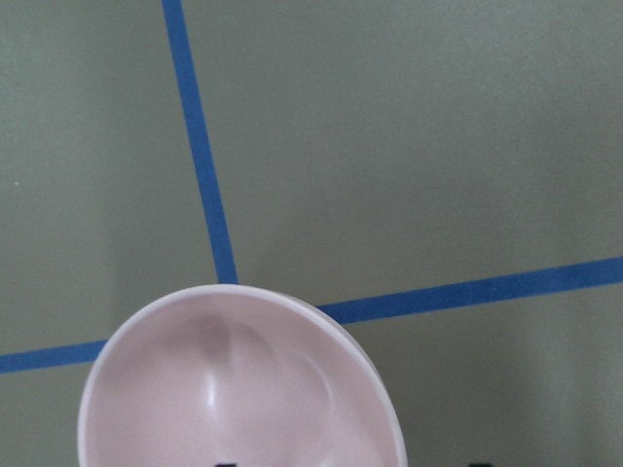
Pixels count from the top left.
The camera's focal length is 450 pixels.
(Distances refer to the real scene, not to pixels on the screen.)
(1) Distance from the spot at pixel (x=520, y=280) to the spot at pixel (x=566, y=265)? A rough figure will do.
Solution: About 19 mm.
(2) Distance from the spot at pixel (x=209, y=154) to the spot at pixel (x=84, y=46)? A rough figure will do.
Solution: About 90 mm.
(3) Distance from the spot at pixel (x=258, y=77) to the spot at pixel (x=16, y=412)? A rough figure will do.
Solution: About 221 mm.
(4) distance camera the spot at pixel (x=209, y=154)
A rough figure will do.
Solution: About 219 mm.
